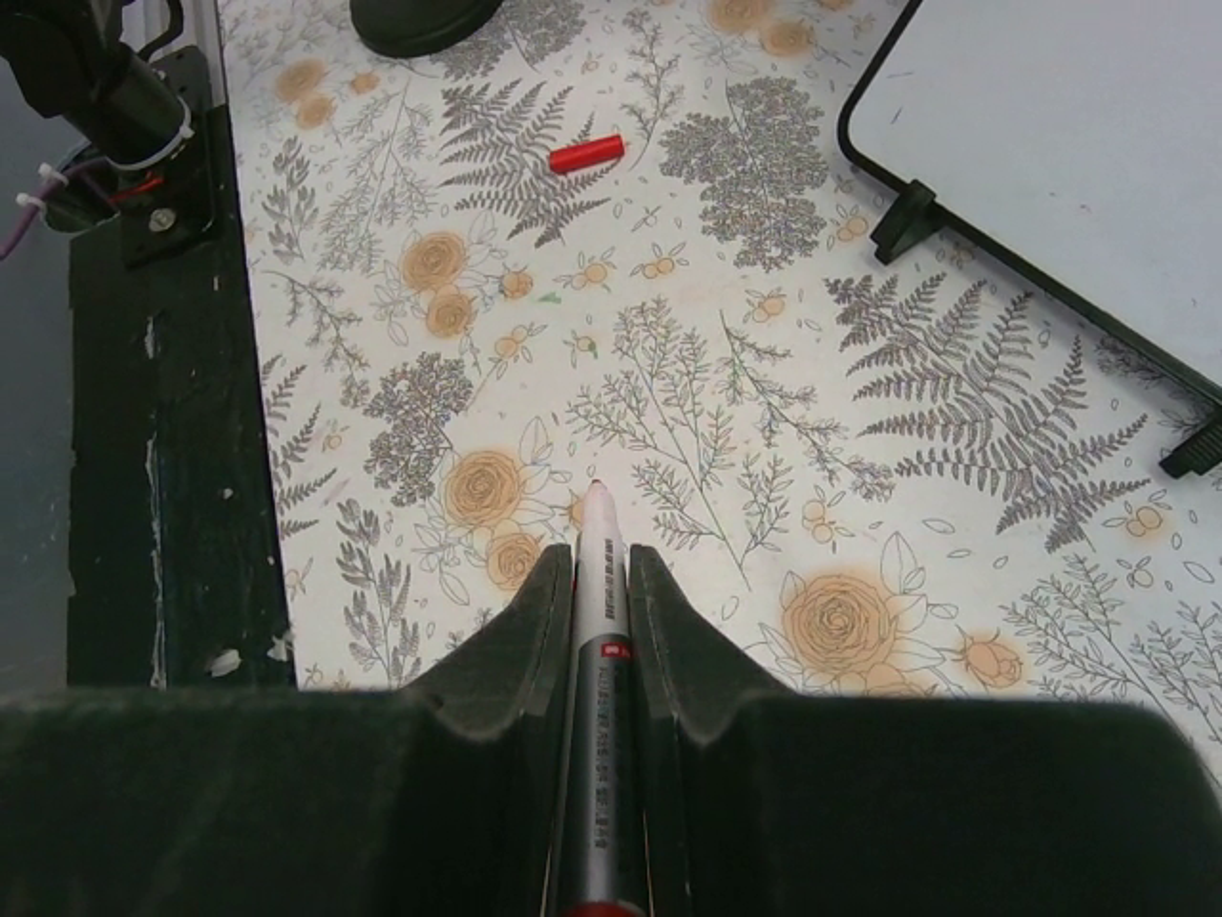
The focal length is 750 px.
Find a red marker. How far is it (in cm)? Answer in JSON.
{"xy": [600, 151], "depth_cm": 41.7}
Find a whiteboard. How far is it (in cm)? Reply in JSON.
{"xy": [1058, 123], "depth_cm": 29.8}
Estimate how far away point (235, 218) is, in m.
0.481
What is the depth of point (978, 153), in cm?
31.9
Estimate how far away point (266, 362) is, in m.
0.422
